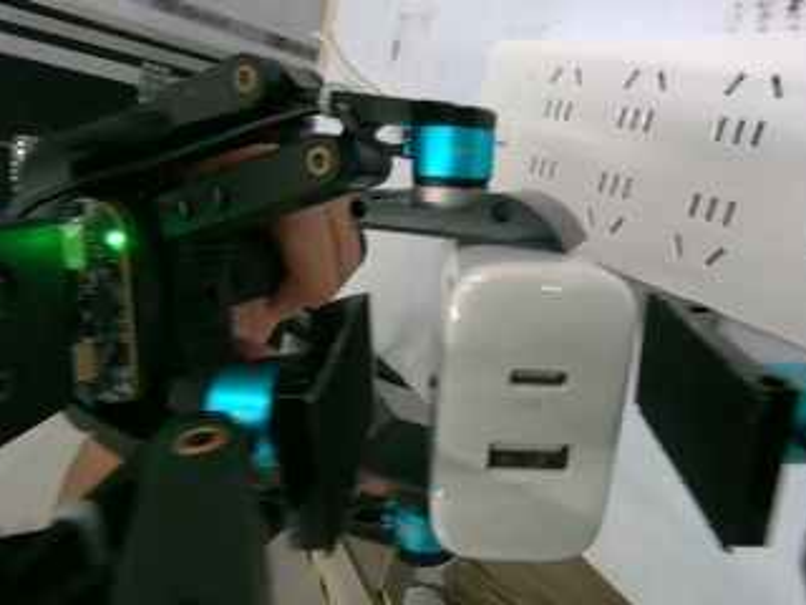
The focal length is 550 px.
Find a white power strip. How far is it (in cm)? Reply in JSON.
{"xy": [777, 165], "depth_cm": 16.3}
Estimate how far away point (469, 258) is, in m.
0.068
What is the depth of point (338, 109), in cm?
8.7
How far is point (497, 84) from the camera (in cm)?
27.0
